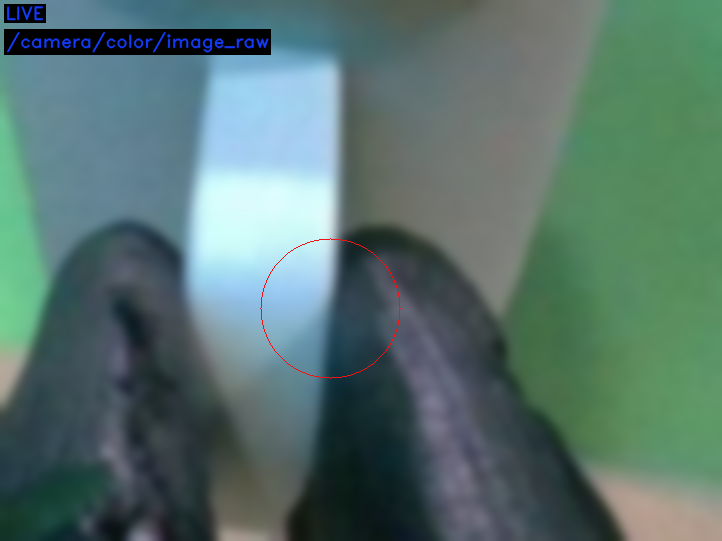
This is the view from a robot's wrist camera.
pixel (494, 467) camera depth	0.066 m
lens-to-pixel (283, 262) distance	0.080 m
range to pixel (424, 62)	0.097 m
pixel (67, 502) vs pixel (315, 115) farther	pixel (315, 115)
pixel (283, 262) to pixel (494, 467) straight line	0.023 m
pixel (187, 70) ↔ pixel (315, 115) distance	0.016 m
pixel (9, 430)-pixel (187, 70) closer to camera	pixel (9, 430)
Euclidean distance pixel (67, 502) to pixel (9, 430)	0.008 m
